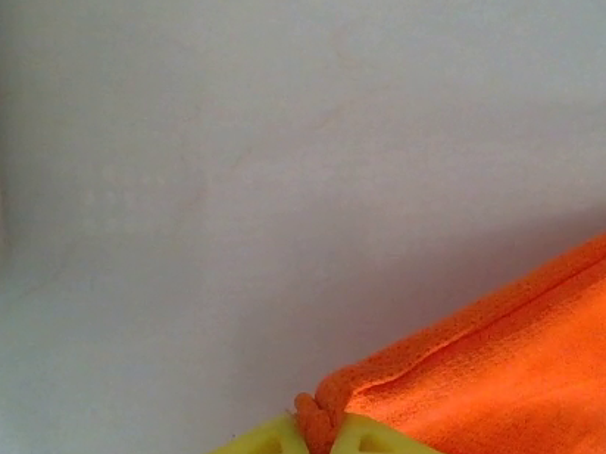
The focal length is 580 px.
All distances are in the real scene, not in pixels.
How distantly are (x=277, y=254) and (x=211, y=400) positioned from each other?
5.0 centimetres

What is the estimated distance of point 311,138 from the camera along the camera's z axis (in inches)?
7.14

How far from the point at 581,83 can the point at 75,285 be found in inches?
6.75

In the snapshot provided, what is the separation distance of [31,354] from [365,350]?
0.106m

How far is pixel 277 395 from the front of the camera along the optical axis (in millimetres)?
181

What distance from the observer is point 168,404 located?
182 mm

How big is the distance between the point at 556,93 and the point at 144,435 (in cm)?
16.9

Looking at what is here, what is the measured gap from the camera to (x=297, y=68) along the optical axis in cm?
18.2

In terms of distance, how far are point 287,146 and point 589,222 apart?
3.83 inches

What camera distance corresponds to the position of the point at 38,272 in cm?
18.3

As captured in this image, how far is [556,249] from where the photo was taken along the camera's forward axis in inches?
7.05

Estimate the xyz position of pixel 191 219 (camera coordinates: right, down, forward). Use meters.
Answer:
(-0.035, -0.002, 0.182)

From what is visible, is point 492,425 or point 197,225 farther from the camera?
point 197,225

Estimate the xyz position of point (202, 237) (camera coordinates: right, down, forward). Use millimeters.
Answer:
(-32, 3, 182)

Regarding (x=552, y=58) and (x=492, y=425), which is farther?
(x=552, y=58)

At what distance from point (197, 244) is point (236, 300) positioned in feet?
0.070

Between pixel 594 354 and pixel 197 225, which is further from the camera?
pixel 197 225

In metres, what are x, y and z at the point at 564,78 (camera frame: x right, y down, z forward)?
(0.082, -0.046, 0.179)

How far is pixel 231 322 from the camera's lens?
182 mm

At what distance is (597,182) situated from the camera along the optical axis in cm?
17.9

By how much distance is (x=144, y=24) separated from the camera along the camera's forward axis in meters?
0.183
